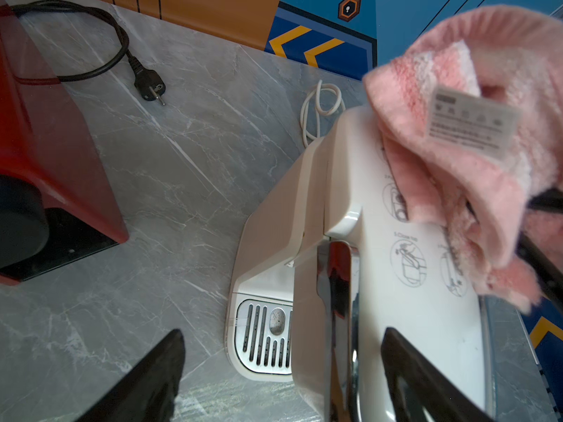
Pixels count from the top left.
distance pixel column 536, row 296 and the white coffee machine located at column 430, row 310
I'd say 2.0 inches.
What's the camera depth reading for the fluffy pink cloth located at column 502, row 164?
Maybe 4.0 inches.
Determine whether the white coffee machine located at column 430, row 310 is positioned at a distance of less than 2 inches from the camera. (yes/no)
no
Pixel column 344, row 62 or pixel column 411, row 218, which one's closer?
pixel column 411, row 218
distance from camera to pixel column 353, row 261?
Maybe 4.3 inches.
How far off is pixel column 536, row 296 from whoever took this picture?
Depth: 4.4 inches.
Which is further into the scene, pixel column 46, row 366 or pixel column 489, row 203?
Pixel column 46, row 366 is further.
In this picture, how far from the camera is pixel column 505, row 295?
That's 4.6 inches.
